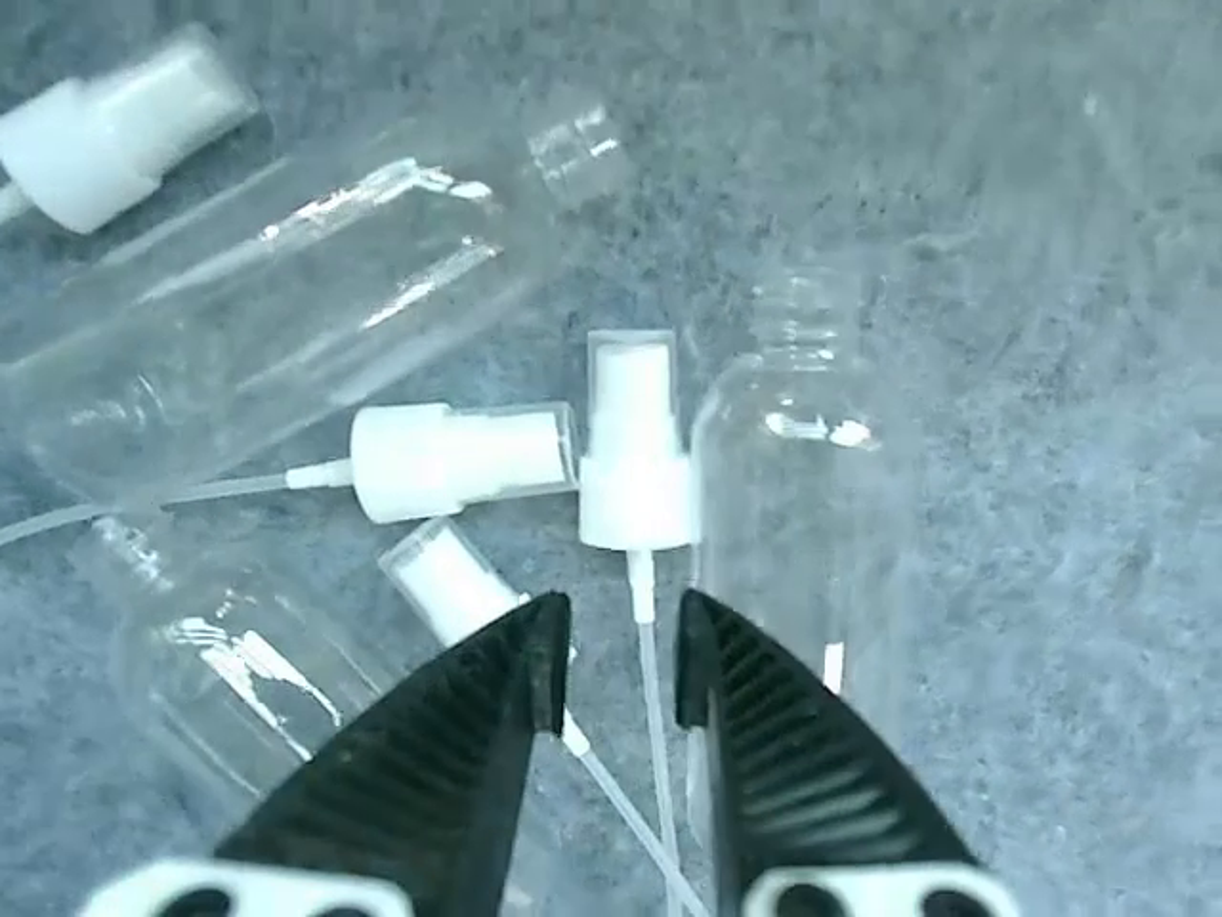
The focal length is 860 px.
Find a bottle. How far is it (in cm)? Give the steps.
Position in the image: (329, 276)
Edge pixels: (23, 441), (612, 124)
Size in pixels = sqrt((612 - 23)^2 + (441 - 124)^2) = 669 px
Real size: about 14.1 cm
Depth = focal length * real size / size in pixels = 860 * 14.1 / 669 = 18.1 cm
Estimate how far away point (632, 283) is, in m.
0.177
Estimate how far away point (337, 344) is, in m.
0.180
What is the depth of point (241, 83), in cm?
17.2
